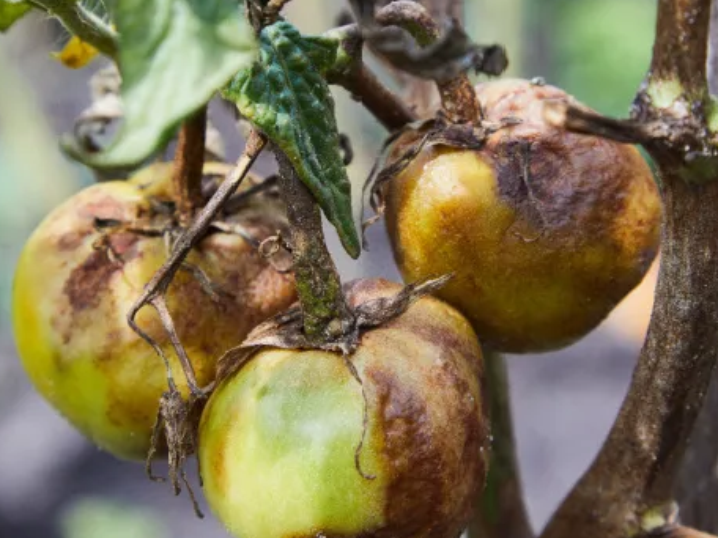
> Need depth of the cluster of tomatoes at x=378, y=397 from the camera. (Unit: cm) Just the number.
36.1
> Tell me: pixel x=150, y=109 or pixel x=717, y=232, which is nearer the camera?
pixel x=150, y=109
> what depth is the green and brown tomato at x=351, y=447 at
(Unit: cm) Just the number.
35.8
> How far is the cluster of tomatoes at x=378, y=397 from the green and brown tomato at x=351, y=447? (Unit: cm) Just the number.
1.1
> Need depth of pixel x=131, y=239 from the camera. (Unit: cm) Just the number.
41.0
